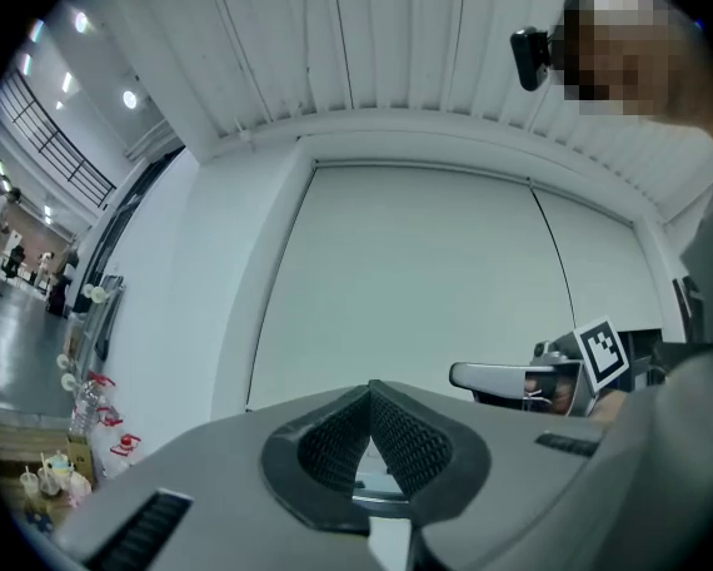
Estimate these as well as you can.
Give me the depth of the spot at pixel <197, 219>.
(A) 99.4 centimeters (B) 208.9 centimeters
(A) 99.4 centimeters
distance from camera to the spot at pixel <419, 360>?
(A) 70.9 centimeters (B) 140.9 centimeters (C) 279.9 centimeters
(A) 70.9 centimeters
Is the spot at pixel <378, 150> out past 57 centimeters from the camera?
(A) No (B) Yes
(B) Yes
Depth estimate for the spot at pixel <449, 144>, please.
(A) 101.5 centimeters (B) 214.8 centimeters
(A) 101.5 centimeters
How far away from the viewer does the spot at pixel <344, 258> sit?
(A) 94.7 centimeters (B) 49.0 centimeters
(A) 94.7 centimeters
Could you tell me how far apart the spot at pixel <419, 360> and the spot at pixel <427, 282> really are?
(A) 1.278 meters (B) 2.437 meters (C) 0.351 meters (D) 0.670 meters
(C) 0.351 meters
